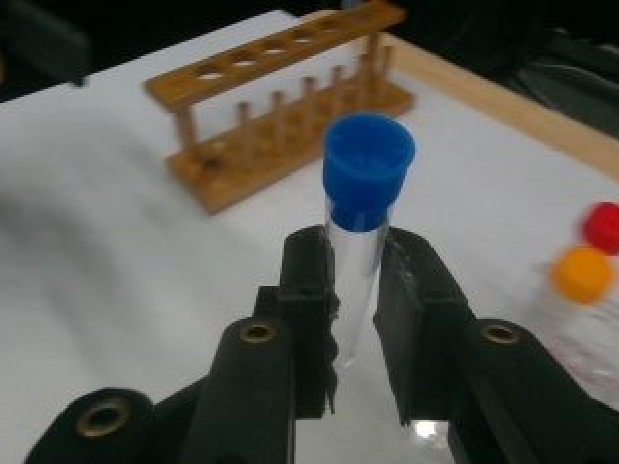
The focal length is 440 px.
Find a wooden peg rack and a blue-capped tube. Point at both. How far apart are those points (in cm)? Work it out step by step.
Wooden peg rack: at (234, 164), depth: about 35.5 cm
Blue-capped tube: at (367, 156), depth: about 6.6 cm
Difference in the image plane: about 8.5 cm
Depth difference = 35.5 - 6.6 = 28.9 cm
Total distance = sqrt(difference in the image plane^2 + depth difference^2) = sqrt(8.5^2 + 28.9^2) = 30.1 cm
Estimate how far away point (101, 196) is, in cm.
34.9
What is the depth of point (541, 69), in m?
1.75
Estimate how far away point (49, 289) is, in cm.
29.1
